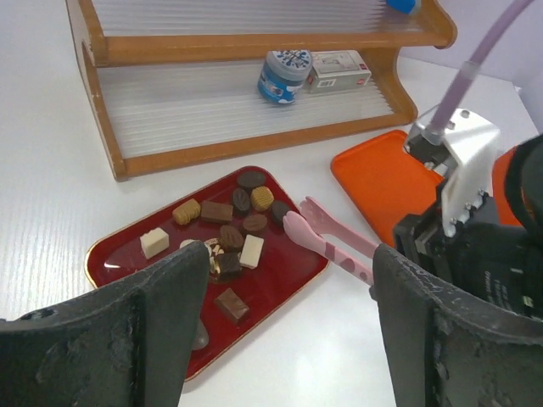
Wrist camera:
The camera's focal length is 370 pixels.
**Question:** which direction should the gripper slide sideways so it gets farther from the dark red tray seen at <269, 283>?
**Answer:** right

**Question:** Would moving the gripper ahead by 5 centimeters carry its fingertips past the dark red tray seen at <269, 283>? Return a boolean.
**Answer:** false

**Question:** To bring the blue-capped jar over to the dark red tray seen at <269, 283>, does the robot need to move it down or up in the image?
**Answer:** down

